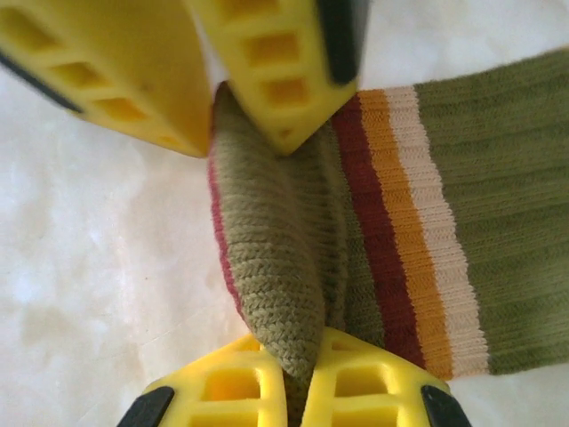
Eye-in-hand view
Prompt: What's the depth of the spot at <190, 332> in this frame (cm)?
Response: 10.6 cm.

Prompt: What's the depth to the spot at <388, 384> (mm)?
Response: 65 mm.

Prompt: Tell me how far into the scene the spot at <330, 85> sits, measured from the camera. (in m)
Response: 0.065 m.

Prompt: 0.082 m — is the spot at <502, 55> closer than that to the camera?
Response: No.

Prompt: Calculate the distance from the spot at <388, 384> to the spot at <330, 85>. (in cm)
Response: 5.7 cm.

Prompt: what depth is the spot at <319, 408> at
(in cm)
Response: 5.8 cm.

